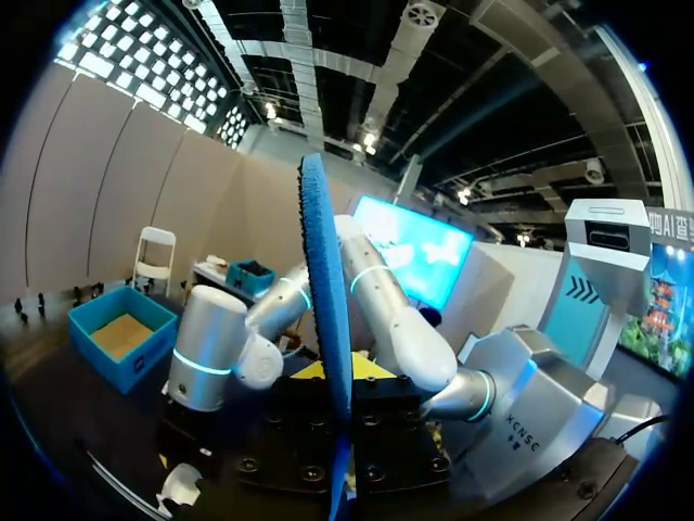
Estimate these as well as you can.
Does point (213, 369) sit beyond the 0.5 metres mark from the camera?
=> no
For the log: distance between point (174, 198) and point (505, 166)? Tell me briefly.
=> 7.2 metres or so.
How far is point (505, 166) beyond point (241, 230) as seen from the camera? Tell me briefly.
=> Depth difference is 2.3 metres.
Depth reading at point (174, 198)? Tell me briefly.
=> The depth is 1.9 metres.
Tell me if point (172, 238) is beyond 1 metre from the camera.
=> yes
